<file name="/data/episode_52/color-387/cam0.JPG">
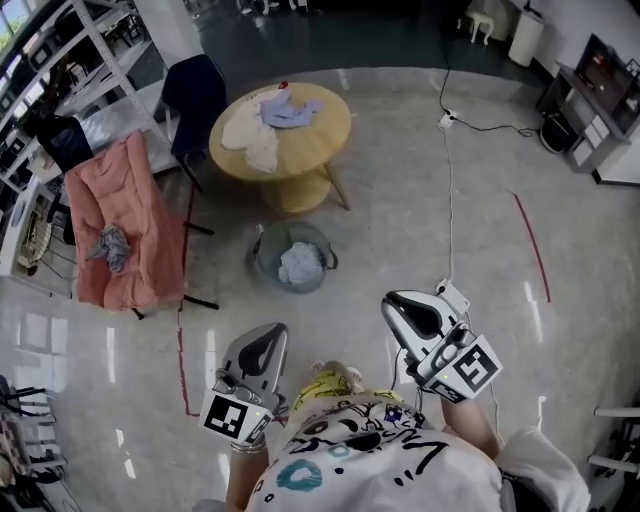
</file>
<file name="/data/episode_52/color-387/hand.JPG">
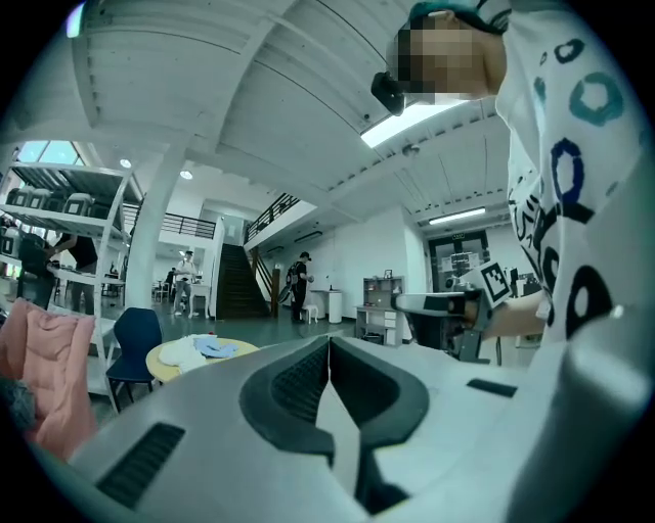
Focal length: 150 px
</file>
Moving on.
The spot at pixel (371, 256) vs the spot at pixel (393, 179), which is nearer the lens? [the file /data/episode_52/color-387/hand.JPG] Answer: the spot at pixel (393, 179)
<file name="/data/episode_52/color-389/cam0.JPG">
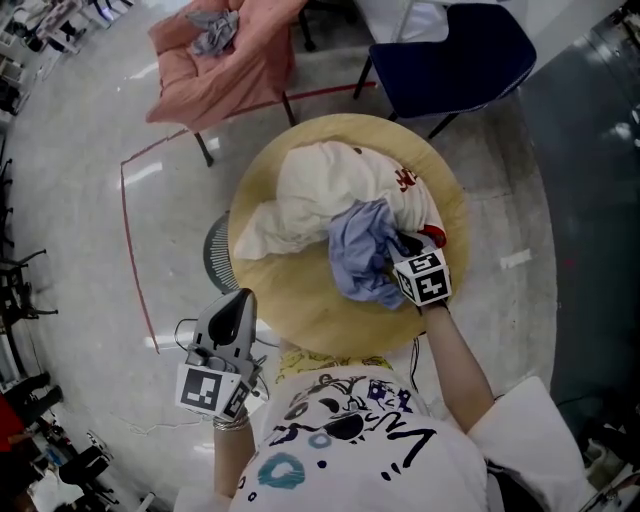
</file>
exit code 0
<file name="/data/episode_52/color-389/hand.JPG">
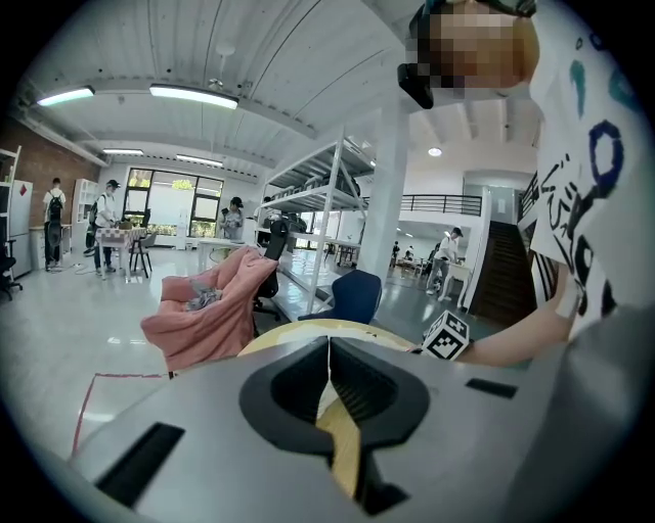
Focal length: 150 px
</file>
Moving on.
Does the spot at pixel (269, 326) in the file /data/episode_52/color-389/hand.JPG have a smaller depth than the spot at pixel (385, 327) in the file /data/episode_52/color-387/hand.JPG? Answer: yes
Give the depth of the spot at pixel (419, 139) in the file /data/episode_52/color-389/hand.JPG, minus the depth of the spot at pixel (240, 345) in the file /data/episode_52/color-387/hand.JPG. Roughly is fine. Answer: 12 feet
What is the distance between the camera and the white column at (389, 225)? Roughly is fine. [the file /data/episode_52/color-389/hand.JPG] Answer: around 4 feet
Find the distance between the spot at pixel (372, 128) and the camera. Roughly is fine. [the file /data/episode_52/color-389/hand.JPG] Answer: around 6 feet
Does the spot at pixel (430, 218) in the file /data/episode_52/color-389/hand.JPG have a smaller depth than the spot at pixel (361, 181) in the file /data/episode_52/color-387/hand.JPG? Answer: no
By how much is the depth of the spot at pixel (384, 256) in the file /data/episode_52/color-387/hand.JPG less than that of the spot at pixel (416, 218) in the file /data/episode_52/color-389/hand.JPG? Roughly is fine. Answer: 10 feet
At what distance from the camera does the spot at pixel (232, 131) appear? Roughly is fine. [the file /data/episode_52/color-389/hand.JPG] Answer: around 8 feet
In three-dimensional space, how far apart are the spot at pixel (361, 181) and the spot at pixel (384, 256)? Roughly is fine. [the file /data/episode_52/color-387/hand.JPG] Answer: around 5 feet
